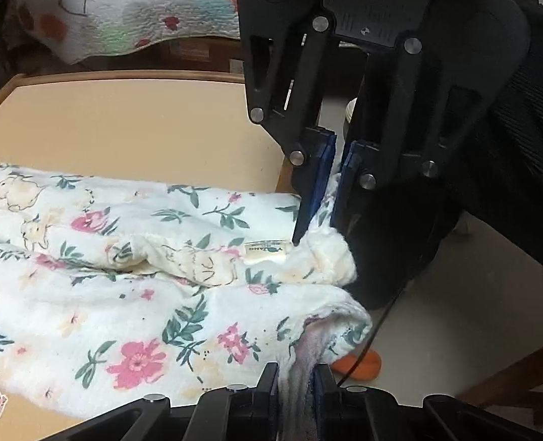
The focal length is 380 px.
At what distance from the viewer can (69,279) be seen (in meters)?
0.188

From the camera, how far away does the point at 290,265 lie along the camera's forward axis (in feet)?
0.580

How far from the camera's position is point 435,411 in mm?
82

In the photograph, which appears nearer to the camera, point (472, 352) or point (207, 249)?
point (207, 249)

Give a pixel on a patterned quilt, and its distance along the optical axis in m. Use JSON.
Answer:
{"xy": [132, 14], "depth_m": 0.816}

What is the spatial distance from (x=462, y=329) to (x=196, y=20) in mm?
944

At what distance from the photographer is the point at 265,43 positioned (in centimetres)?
16.2

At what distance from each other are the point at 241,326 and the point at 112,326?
0.071 metres

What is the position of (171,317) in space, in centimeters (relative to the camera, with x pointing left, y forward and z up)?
(5.0, 17.9, -4.7)

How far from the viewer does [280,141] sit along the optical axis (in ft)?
0.579

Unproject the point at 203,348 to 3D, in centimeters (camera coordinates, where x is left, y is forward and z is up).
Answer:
(3.2, 16.5, -5.8)

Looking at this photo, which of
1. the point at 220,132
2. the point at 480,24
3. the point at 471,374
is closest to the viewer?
the point at 480,24

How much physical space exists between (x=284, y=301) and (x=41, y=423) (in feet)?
0.516

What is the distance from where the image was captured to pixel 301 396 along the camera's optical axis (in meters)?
0.130

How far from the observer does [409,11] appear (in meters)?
0.127

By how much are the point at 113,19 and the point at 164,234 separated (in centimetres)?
89.5

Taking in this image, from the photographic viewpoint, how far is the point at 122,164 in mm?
282

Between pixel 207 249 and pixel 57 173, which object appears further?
pixel 57 173
